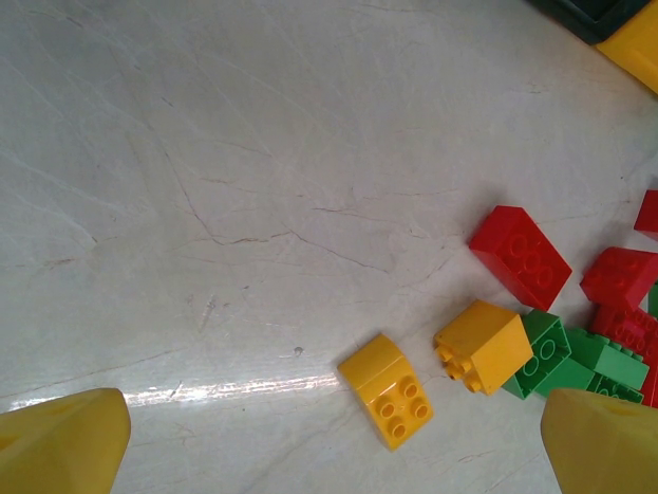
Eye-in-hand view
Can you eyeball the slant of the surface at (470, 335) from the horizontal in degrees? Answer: 89
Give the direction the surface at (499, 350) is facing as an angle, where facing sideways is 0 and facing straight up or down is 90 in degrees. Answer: 89
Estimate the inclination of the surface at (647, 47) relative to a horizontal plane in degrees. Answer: 49
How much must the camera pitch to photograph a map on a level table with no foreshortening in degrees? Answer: 26
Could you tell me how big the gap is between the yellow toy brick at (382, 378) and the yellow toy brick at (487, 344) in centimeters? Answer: 2
